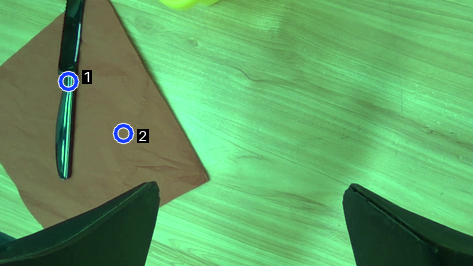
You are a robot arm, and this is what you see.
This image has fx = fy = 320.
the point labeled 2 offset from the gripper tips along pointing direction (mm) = 125
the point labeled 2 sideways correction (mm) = left 120
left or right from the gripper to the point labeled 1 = left
